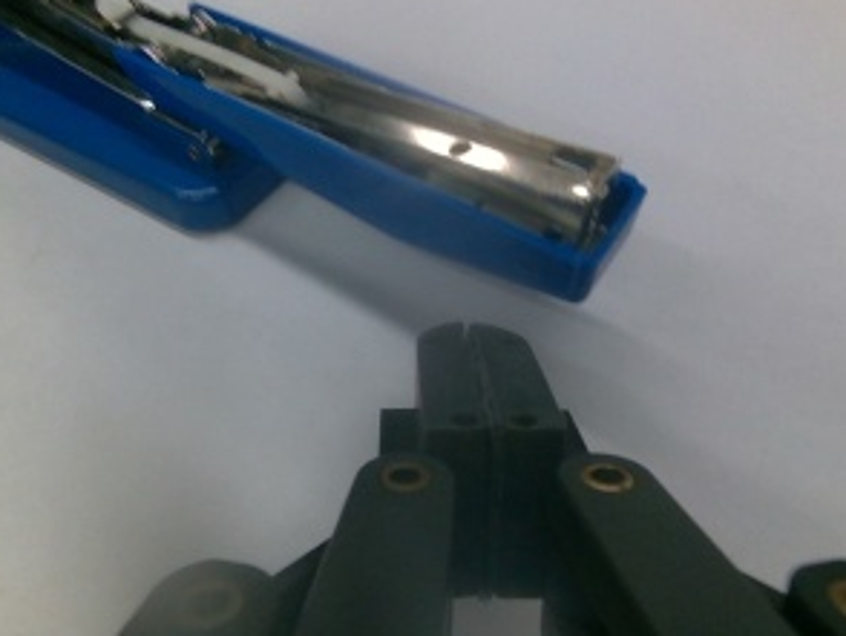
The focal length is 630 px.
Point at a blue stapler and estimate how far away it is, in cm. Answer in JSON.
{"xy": [185, 107], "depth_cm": 13.7}
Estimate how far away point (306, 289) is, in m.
0.140
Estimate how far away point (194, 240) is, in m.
0.147
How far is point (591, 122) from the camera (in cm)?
17.4
